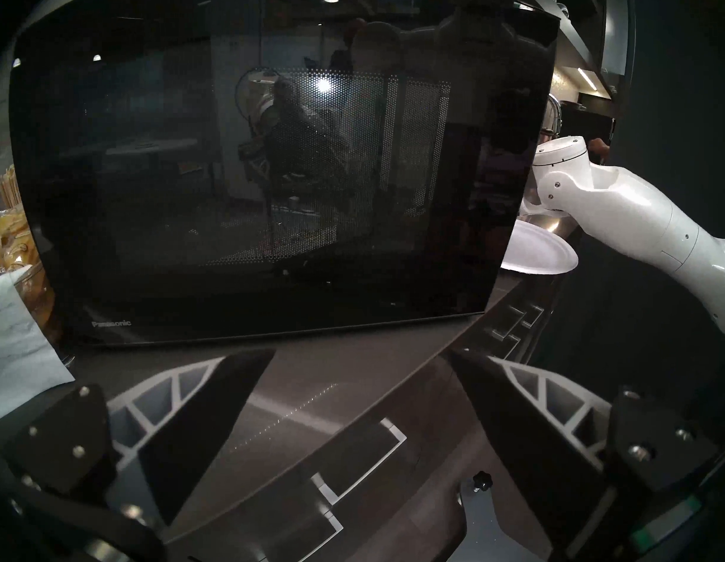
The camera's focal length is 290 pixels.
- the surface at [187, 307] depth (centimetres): 24.0
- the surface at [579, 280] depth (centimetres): 76.9
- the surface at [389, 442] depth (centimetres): 31.2
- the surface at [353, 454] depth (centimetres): 26.3
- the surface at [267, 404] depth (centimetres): 22.7
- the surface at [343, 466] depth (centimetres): 26.3
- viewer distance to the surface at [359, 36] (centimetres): 16.0
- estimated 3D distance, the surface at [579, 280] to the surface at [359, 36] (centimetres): 88.7
